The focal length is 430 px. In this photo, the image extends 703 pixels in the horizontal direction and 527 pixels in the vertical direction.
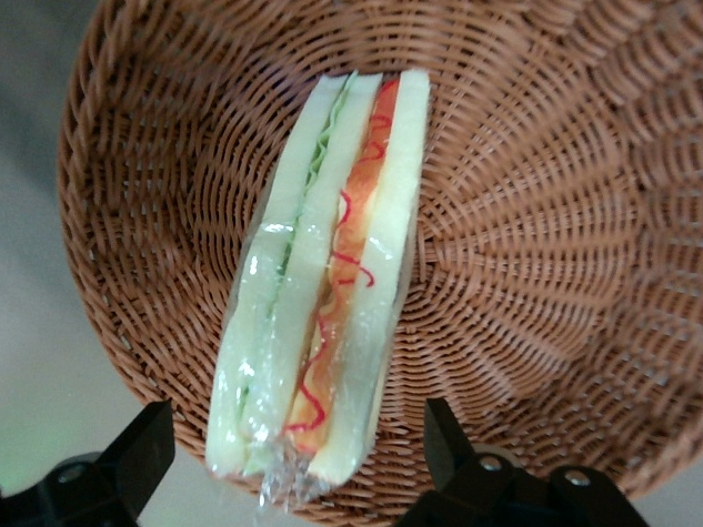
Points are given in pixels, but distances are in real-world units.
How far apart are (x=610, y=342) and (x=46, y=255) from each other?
1.065 ft

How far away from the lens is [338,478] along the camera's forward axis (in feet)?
0.387

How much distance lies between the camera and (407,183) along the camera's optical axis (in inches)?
5.75

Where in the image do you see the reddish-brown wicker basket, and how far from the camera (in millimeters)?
[528, 221], 191 millimeters

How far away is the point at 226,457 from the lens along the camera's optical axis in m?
0.121

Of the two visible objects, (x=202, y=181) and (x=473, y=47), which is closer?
(x=473, y=47)

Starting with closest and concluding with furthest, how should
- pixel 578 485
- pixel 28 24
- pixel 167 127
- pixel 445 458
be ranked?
pixel 578 485 → pixel 445 458 → pixel 167 127 → pixel 28 24

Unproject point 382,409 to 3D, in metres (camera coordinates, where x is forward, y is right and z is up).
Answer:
(0.246, 0.018, -0.084)

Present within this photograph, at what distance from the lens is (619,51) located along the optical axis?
0.510 ft

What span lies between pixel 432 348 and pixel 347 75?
0.138m

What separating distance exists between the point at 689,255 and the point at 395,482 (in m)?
0.175

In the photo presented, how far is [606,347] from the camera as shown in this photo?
202mm

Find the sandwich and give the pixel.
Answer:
[328,275]

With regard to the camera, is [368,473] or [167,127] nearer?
[167,127]

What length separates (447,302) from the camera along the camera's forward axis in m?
0.213

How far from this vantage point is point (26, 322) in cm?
29.3

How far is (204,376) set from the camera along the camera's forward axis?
0.787 ft

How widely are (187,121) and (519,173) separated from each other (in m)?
0.153

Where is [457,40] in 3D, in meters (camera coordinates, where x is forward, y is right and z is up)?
(0.174, 0.043, 0.090)
